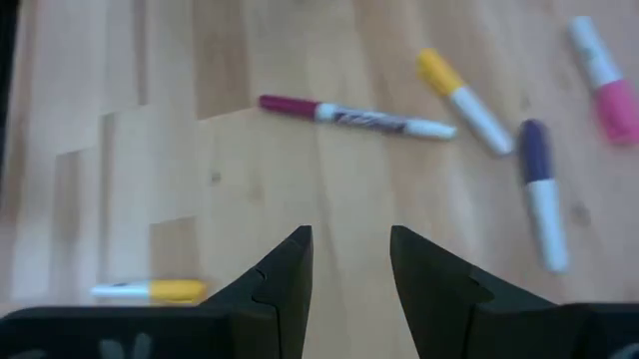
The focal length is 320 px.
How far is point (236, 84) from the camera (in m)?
0.251
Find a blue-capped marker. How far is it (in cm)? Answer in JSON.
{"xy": [533, 141], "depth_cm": 19.1}
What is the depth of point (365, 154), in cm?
21.9
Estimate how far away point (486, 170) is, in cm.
20.1
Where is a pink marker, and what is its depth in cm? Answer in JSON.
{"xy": [324, 113], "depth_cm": 22.0}
